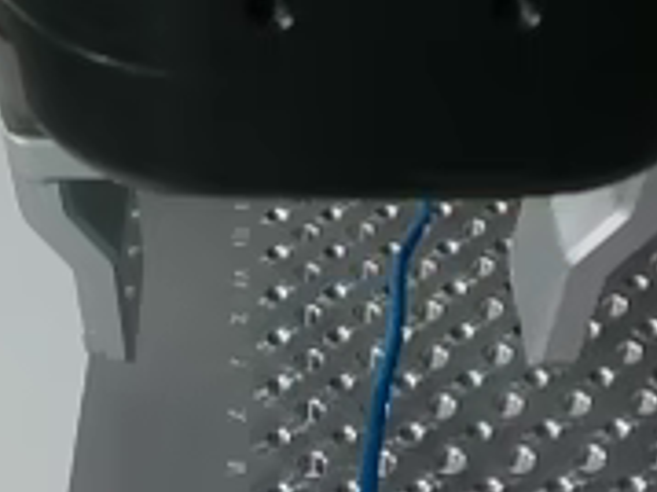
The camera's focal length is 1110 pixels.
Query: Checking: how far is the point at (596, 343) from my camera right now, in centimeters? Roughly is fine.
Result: 36
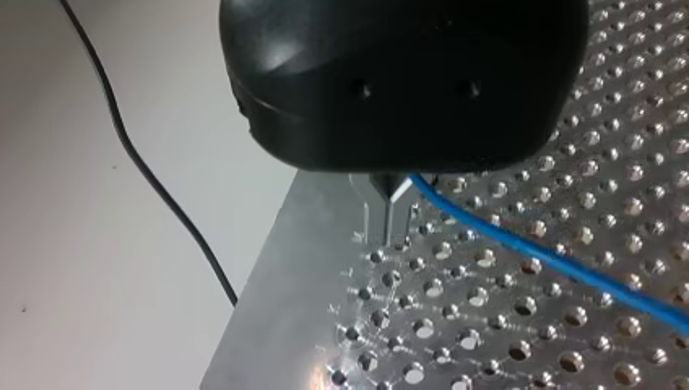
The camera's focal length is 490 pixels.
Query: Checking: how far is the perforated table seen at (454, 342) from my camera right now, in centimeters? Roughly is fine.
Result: 21
